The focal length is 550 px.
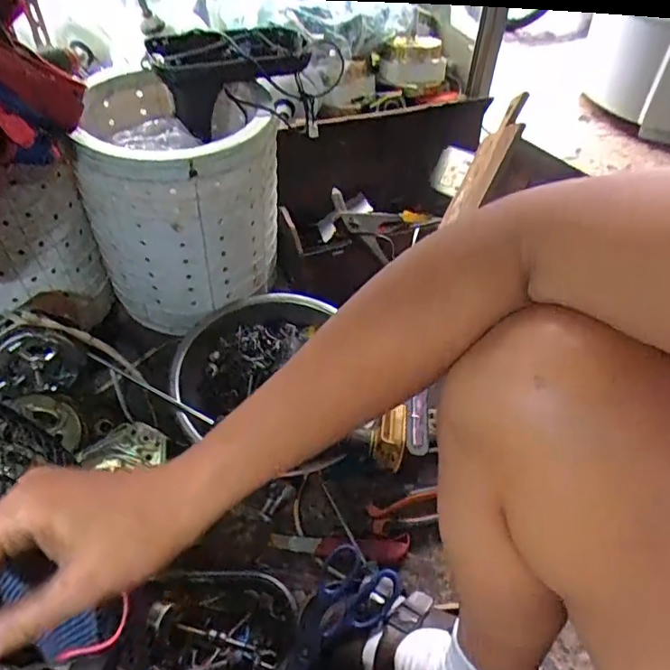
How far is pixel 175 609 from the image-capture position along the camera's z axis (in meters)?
0.629

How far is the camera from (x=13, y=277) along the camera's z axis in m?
0.752

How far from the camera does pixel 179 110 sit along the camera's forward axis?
2.565 ft

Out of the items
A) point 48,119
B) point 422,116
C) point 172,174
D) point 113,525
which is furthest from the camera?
point 422,116

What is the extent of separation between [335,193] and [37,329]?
49.3 cm

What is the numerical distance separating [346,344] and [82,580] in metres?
0.175

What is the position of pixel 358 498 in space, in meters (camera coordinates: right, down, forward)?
(0.032, 0.225, 0.758)

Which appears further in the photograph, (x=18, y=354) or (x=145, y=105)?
(x=145, y=105)

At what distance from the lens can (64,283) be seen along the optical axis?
0.807m

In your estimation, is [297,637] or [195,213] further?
[195,213]

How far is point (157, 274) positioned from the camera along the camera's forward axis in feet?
2.578

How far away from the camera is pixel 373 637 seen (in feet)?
1.895

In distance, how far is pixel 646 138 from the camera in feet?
4.440

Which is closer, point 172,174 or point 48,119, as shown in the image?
point 48,119

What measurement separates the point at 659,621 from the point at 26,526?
318 mm

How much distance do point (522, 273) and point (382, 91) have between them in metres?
0.835

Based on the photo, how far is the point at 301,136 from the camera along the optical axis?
79.9 cm

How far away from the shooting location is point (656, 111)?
1284 mm

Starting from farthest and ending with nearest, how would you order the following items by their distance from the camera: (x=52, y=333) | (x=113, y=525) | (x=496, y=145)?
(x=496, y=145) → (x=52, y=333) → (x=113, y=525)

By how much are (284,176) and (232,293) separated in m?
0.214

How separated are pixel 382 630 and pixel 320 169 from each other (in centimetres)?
65.6

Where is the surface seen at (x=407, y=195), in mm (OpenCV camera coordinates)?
(138, -265, 1049)

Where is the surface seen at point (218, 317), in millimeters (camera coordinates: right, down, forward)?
(-182, -28, 867)
